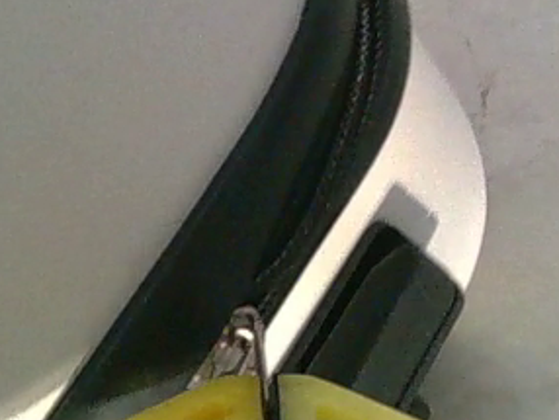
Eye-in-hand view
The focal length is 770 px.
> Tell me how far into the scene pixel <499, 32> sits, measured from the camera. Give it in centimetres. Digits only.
23.5
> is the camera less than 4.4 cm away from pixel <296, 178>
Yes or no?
No.
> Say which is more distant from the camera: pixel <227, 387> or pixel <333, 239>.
pixel <333, 239>
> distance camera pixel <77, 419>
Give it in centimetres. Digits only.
9.4
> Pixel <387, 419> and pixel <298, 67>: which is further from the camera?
pixel <298, 67>
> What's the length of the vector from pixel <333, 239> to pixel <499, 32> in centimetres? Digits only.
14.4
